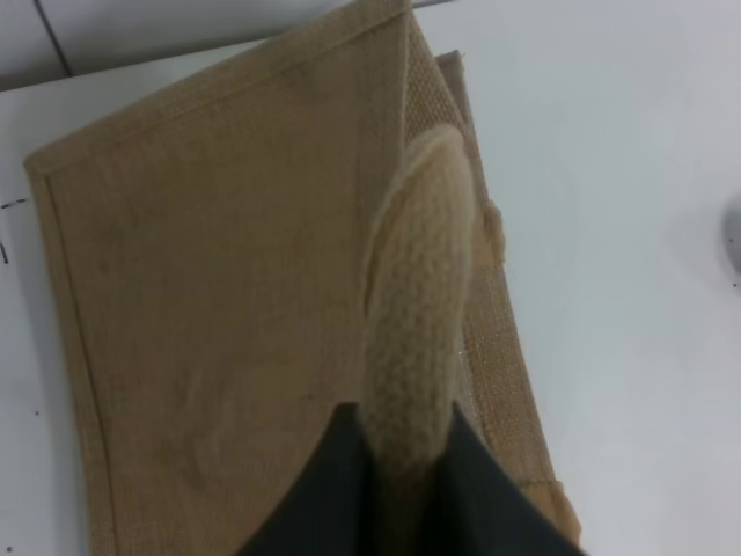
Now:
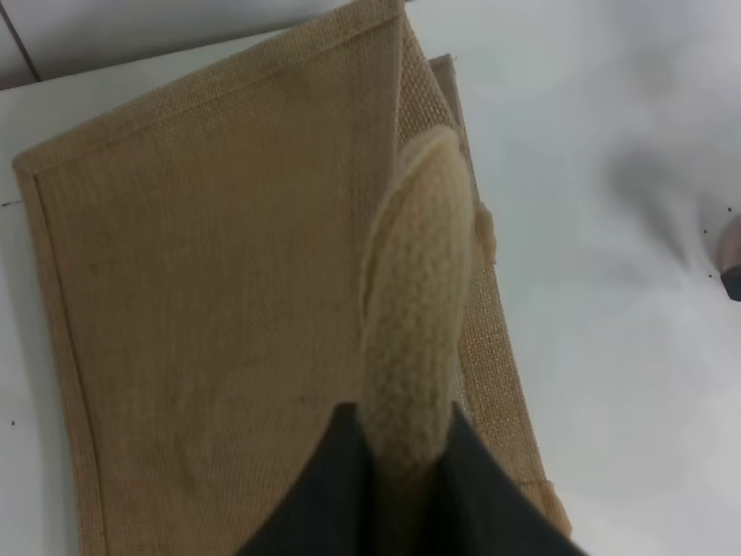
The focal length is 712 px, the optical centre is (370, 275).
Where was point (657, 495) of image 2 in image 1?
[674, 508]
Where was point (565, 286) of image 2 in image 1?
[584, 292]
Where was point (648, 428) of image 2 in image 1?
[667, 439]
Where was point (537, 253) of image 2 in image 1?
[556, 257]
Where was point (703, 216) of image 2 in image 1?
[728, 223]
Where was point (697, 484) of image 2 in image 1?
[716, 499]
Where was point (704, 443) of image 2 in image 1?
[724, 456]
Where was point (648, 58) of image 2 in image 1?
[675, 62]
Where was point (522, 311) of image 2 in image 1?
[540, 316]
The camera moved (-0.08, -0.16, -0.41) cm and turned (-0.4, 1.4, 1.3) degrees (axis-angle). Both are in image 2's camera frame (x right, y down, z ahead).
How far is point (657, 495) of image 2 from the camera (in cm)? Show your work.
In image 1: (674, 508)
Lens distortion: small
With the camera's turn undone = (674, 508) rotated by (0.4, -1.4, -1.3) degrees = (658, 494)
Disparity in x = 658 − 657 = 1 px, too small to triangulate
Depth by eye ≈ 30.8 cm
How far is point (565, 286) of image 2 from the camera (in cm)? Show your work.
In image 1: (584, 292)
Lens distortion: small
With the camera's turn undone = (584, 292) rotated by (0.4, -1.4, -1.3) degrees = (565, 282)
Disparity in y = 282 − 286 = -4 px, too small to triangulate
Depth by eye ≈ 32.1 cm
